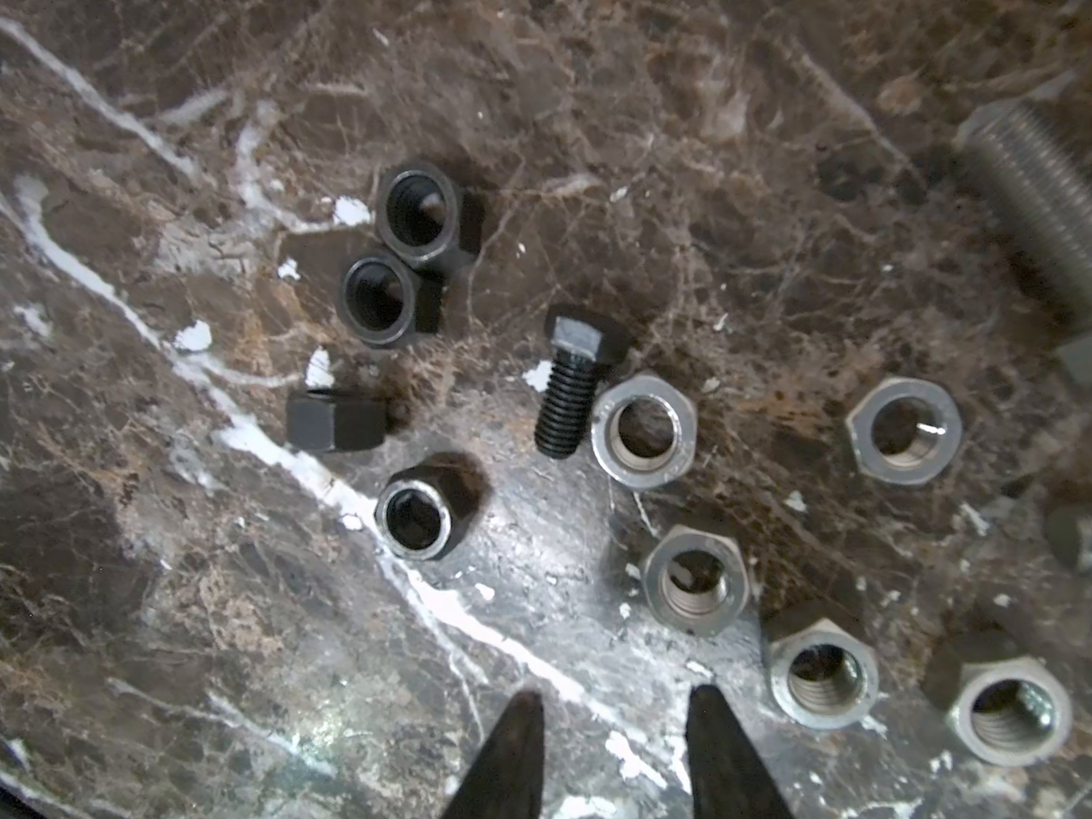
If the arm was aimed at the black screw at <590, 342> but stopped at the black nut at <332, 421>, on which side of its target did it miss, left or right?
left
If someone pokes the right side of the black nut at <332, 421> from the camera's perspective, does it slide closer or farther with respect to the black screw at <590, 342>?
farther
